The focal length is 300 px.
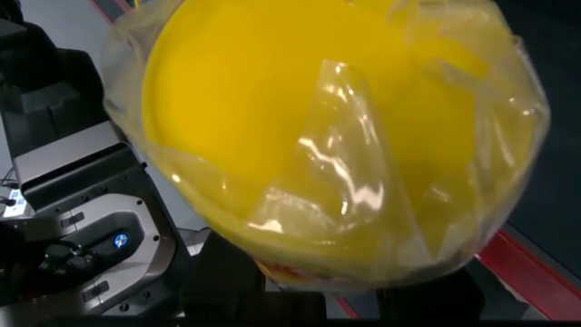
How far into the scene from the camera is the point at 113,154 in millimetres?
434

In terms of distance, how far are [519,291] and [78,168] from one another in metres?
0.535

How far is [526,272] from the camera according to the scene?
0.815 ft

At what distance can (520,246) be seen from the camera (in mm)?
245

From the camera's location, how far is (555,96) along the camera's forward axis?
1.037 ft

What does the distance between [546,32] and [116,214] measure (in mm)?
598

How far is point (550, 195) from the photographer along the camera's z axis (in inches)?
10.28

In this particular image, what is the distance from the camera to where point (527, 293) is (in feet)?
0.835

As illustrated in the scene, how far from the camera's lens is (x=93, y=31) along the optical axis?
5.882 feet

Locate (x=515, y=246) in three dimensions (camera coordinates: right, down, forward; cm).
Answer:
(18.7, 6.8, 24.7)

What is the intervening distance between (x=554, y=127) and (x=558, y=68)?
90 millimetres

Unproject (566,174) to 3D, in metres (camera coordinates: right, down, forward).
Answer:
(0.251, 0.009, 0.271)

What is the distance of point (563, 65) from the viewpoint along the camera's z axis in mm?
338

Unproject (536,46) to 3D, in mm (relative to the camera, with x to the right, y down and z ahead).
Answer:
(294, -141, 354)

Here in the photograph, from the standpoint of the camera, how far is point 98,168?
1.399 feet

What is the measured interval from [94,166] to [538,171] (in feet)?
1.738
